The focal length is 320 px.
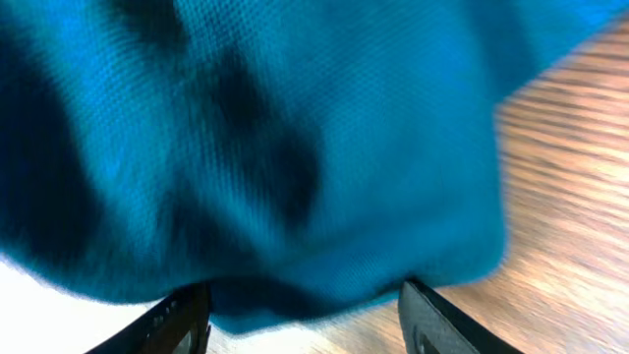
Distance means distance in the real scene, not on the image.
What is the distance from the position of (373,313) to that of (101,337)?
0.197m

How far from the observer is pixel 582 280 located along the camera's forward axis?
0.278 feet

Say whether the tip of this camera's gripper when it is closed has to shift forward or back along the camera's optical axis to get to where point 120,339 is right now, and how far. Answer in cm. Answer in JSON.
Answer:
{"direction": "back", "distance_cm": 3.6}

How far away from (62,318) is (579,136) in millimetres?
320

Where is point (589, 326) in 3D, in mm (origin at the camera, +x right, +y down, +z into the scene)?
(75, 41, 85)

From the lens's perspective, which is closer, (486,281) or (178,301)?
(178,301)

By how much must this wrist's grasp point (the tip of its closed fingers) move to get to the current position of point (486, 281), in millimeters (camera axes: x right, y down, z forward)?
(54, -3, 1)

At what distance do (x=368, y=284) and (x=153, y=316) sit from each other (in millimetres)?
59

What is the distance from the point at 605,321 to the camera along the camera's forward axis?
0.084m

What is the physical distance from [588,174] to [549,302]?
0.121ft

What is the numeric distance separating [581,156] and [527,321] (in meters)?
0.049

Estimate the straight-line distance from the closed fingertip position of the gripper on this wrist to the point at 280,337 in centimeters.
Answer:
5.6

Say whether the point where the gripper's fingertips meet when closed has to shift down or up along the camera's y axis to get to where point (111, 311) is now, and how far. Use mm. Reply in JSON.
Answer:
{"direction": "down", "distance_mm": 51}

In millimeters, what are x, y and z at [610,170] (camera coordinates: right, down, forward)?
(76, -1, 80)

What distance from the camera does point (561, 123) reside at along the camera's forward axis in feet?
0.274

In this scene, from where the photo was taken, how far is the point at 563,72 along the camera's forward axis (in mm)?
82

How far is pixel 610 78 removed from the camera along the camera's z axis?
0.256 ft

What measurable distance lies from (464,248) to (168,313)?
8.0cm

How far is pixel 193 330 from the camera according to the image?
80mm

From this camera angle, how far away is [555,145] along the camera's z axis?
8.5cm

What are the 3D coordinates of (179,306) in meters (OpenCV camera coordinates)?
(-0.030, 0.030, 0.073)

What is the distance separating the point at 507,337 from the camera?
9.5cm

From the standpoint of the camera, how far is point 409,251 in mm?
94
